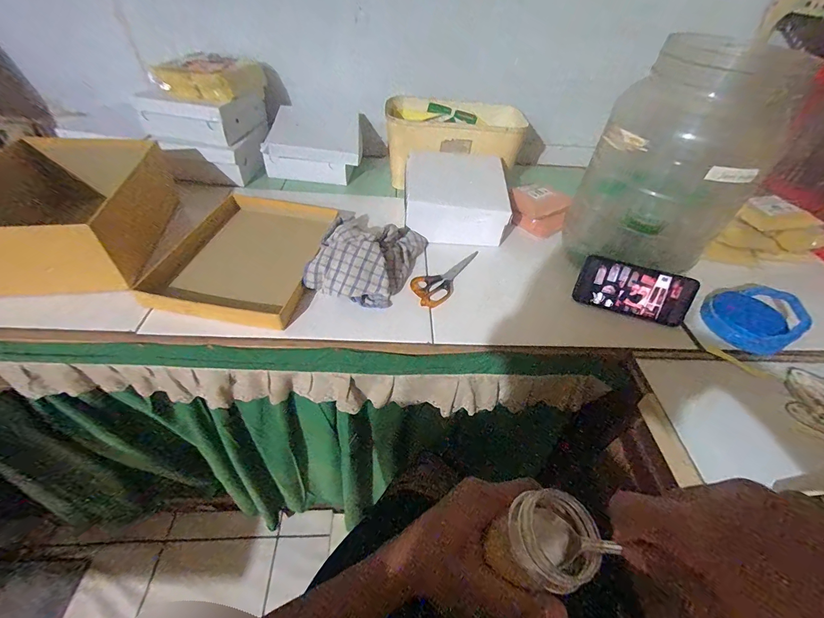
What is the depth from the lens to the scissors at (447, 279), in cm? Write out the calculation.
Opposite edges: (409, 283), (478, 253)
Physical size across the line of sight ~ 12.8 cm
Size in pixels = sqrt((478 - 409)**2 + (283 - 253)**2) = 75 px
Focal length ~ 350 px
Distance = focal length * physical size / size in pixels = 350 * 12.8 / 75 = 59.7 cm
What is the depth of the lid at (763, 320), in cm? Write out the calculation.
Opposite edges: (701, 303), (805, 333)
Physical size across the line of sight ~ 16.6 cm
Size in pixels = sqrt((805 - 701)**2 + (333 - 303)**2) = 108 px
Distance = focal length * physical size / size in pixels = 350 * 16.6 / 108 = 53.8 cm
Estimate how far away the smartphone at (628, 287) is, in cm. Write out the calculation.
Opposite edges: (578, 275), (691, 305)
Physical size across the line of sight ~ 18.5 cm
Size in pixels = sqrt((691 - 578)**2 + (305 - 275)**2) = 117 px
Distance = focal length * physical size / size in pixels = 350 * 18.5 / 117 = 55.3 cm
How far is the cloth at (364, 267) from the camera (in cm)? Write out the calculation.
Opposite edges: (319, 246), (411, 275)
Physical size across the line of sight ~ 15.8 cm
Size in pixels = sqrt((411 - 319)**2 + (275 - 246)**2) = 96 px
Distance = focal length * physical size / size in pixels = 350 * 15.8 / 96 = 57.6 cm
